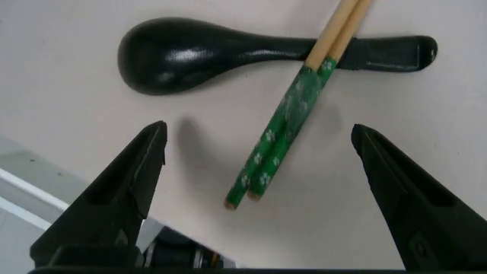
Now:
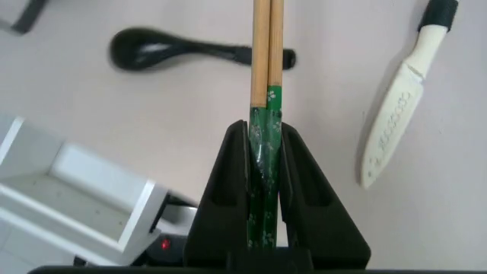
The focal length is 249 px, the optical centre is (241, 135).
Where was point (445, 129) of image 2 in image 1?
out of view
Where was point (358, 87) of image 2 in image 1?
out of view
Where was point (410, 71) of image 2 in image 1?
out of view
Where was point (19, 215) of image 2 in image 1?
[16, 204]
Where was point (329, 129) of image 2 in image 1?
[441, 167]
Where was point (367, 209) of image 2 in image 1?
out of view
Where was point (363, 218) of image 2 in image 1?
out of view
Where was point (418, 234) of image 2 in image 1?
out of view
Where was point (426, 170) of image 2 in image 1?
out of view
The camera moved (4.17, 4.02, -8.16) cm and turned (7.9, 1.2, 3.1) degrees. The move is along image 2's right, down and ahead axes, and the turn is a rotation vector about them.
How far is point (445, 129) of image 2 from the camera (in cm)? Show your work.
Match in image 1: out of view, so can't triangulate
Depth ≈ 24.3 cm
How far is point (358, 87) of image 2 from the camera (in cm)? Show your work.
Match in image 1: out of view, so can't triangulate
Depth ≈ 24.3 cm
